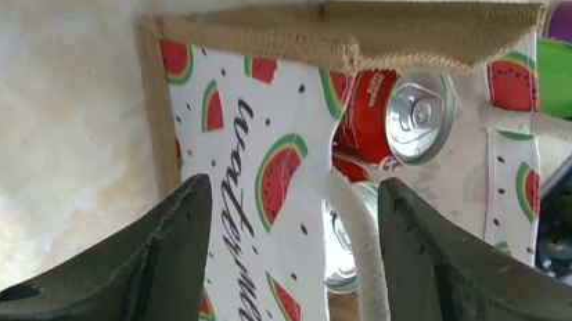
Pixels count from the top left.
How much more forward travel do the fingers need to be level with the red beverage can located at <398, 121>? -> Around 9 cm to go.
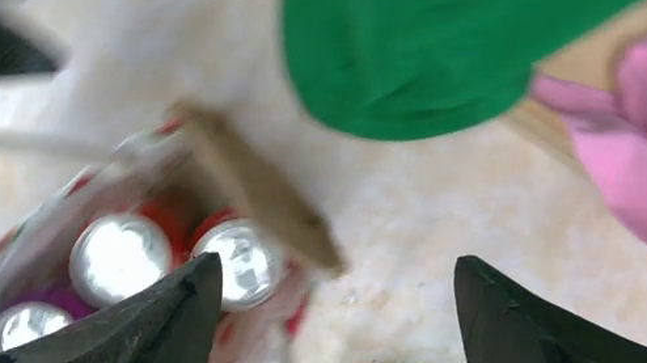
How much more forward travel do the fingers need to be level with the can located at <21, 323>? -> Around 5 cm to go.
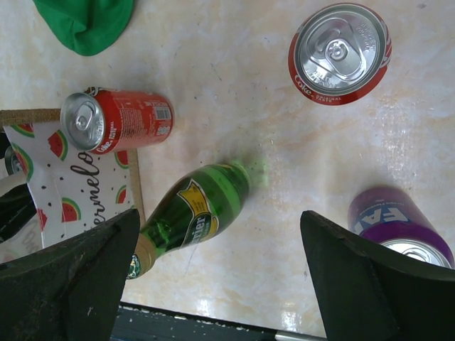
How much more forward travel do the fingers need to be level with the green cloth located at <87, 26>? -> Around 28 cm to go.
